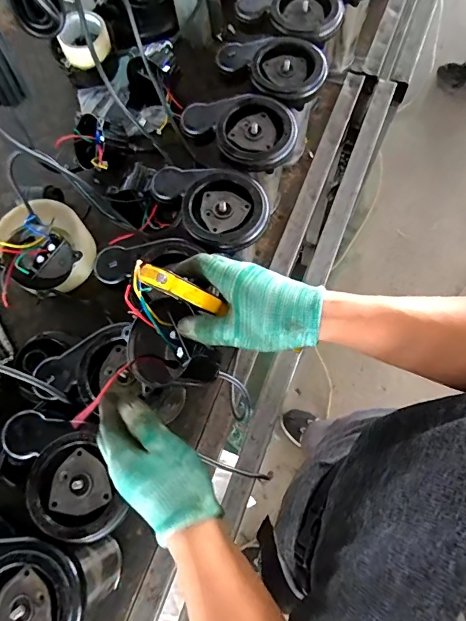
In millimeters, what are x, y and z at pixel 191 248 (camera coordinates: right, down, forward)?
(-53, -80, 544)

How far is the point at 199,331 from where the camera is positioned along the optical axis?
0.387m

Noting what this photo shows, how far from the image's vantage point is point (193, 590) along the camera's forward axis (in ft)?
1.057

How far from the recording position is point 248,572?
34.4 centimetres

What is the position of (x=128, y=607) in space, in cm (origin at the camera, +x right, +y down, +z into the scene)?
(-14.6, 41.3, 58.5)

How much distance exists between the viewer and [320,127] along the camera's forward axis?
81.5cm

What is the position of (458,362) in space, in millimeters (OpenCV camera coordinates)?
(204, 47, 381)

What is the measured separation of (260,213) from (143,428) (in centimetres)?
31.8

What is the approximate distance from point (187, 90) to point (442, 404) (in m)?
0.811

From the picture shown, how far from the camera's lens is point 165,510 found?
33.8cm

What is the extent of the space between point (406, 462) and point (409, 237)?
4.599 ft

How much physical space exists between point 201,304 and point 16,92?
30.1 cm

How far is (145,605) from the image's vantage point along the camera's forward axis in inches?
22.97

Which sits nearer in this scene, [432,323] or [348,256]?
[432,323]

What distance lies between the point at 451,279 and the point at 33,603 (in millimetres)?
1605

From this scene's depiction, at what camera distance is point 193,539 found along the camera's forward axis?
0.335m

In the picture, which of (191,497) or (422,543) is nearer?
(422,543)

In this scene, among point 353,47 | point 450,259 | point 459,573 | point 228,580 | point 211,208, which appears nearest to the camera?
point 459,573

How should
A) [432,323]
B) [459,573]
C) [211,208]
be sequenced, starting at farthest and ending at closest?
1. [211,208]
2. [432,323]
3. [459,573]

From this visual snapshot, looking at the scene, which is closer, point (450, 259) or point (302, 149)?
point (302, 149)

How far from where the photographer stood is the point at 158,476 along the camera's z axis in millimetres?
346

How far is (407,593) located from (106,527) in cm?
31.7

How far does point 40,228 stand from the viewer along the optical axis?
594 mm
